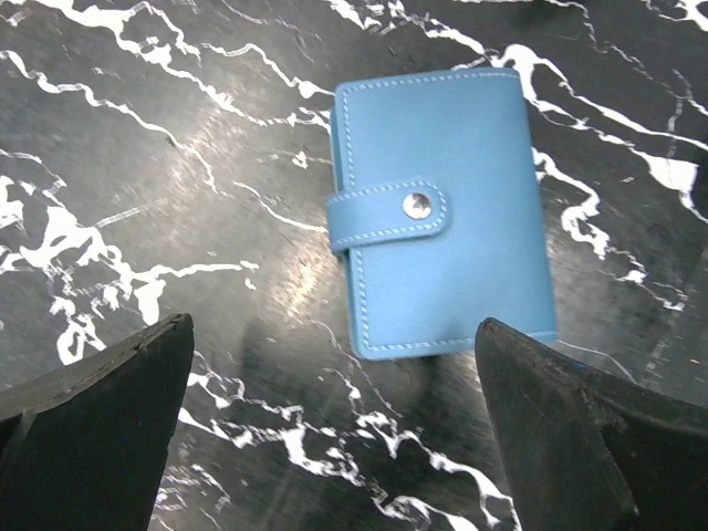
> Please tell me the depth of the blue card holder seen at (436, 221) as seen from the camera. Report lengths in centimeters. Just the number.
17.0
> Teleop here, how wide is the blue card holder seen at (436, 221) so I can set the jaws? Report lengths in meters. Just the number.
0.079
